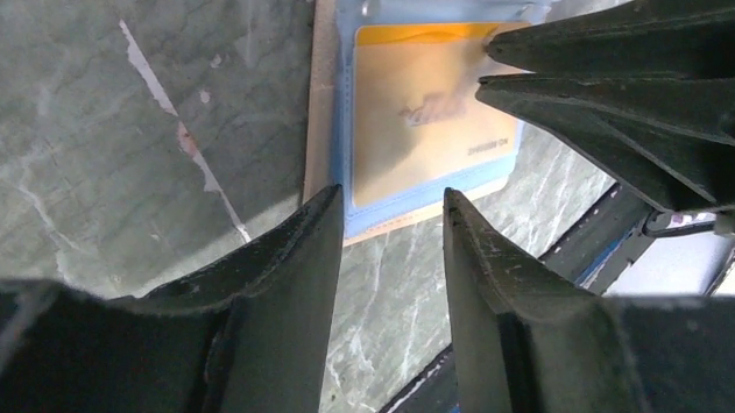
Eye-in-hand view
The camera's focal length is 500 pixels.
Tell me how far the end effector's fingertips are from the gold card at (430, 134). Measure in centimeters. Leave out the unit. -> 3
